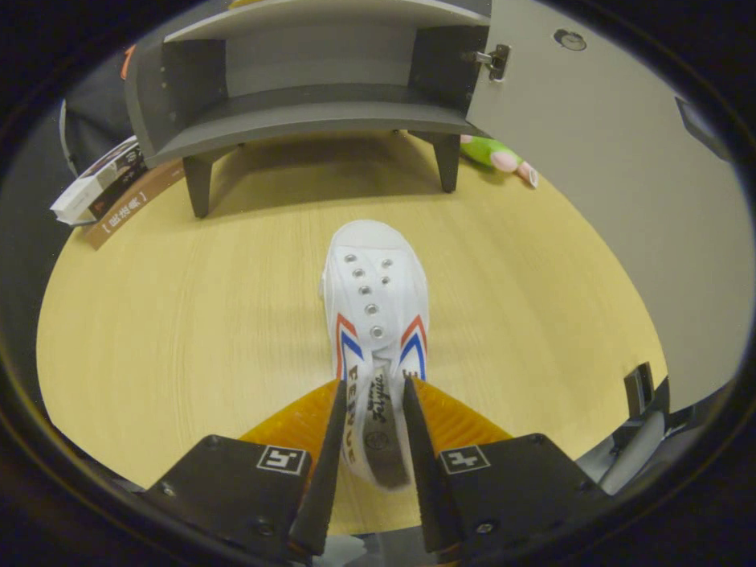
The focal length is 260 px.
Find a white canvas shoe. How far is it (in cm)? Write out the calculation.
Location: (360, 336)
Edges: (332, 360), (426, 348)
Size in pixels = sqrt((426 - 332)^2 + (360 - 348)^2) = 95 px
Real size: about 5.8 cm
Distance from the camera = focal length * real size / size in pixels = 260 * 5.8 / 95 = 15.9 cm
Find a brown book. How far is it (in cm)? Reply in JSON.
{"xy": [164, 175], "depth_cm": 28.2}
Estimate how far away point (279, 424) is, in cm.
9.8
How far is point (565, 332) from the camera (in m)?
0.204
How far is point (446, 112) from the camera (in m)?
0.222
